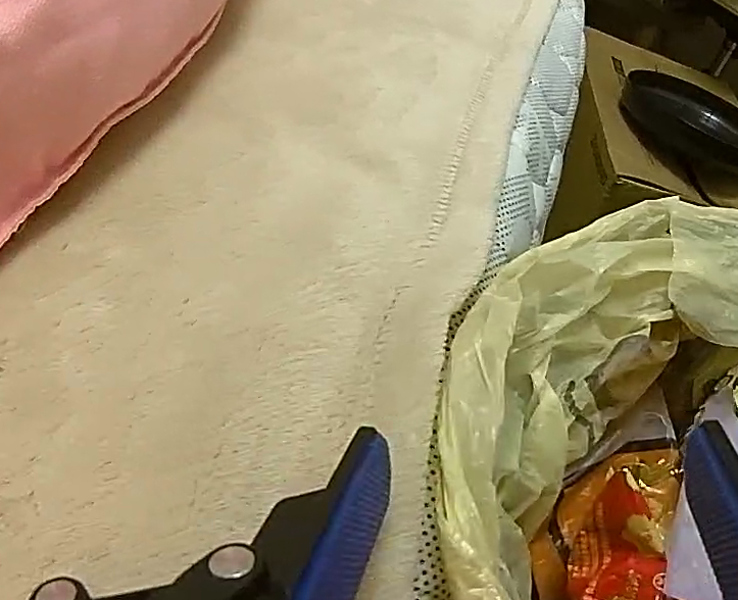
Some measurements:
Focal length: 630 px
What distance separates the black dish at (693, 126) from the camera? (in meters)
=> 0.745 m
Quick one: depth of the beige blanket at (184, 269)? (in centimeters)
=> 18.7 cm
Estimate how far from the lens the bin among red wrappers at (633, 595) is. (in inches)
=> 5.9 in
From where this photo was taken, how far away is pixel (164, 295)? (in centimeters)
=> 18.0 cm
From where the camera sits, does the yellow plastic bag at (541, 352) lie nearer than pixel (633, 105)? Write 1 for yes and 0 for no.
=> 1
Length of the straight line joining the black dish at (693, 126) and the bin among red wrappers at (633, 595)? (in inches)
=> 30.3 in
